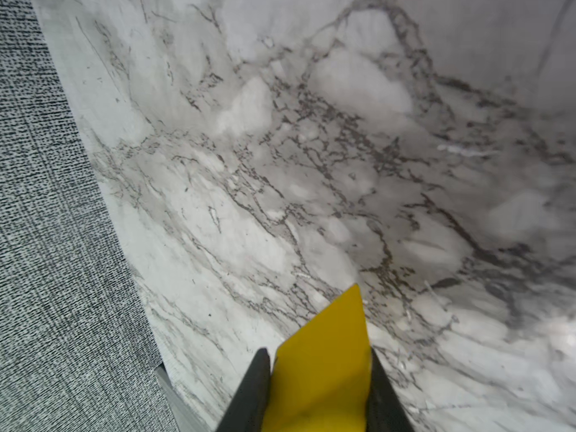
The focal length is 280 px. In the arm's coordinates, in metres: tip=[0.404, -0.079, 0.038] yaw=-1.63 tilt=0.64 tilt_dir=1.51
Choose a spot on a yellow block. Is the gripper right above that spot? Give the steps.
Yellow block: at (315, 415)
Going straight down, the gripper lands at: (355, 301)
Offset right in the picture: about 0.015 m, ignoring height (the point only appears left of the landing spot because of the viewpoint)
Offset up in the picture: about 0.015 m, ignoring height (the point only appears below the landing spot because of the viewpoint)
Picture right, in the arm's axes = (cos(yaw), sin(yaw)) = (cos(-1.63), sin(-1.63)) = (-0.059, -0.998)
Picture up, in the arm's axes = (-sin(yaw), cos(yaw)) = (0.998, -0.059)
Move = offset right * picture right + offset up * picture up = 0.015 * (-0.059, -0.998) + 0.015 * (0.998, -0.059) = (0.014, -0.016) m
New position = tip + move = (0.404, -0.079) + (0.014, -0.016) = (0.418, -0.095) m
Distance to move = sqrt(0.014^2 + (-0.016)^2) = 0.021 m
Lined up (within 0.02 m)? 0.021 >= 0.02, so no
